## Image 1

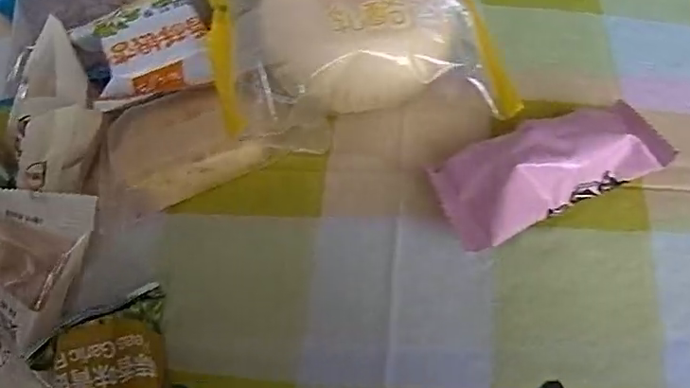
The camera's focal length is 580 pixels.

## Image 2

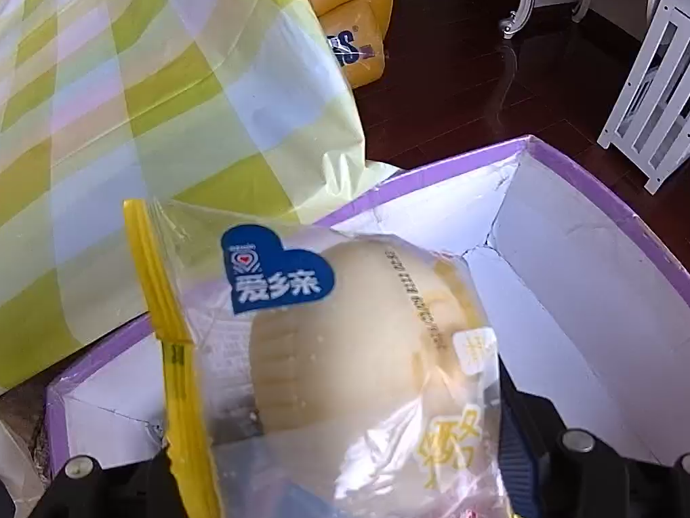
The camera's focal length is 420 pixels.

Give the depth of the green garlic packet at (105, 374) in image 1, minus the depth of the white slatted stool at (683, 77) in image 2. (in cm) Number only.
-55.1

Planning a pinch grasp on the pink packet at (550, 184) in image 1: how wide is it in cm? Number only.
3.1

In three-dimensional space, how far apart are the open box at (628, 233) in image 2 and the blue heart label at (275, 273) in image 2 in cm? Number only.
20.2

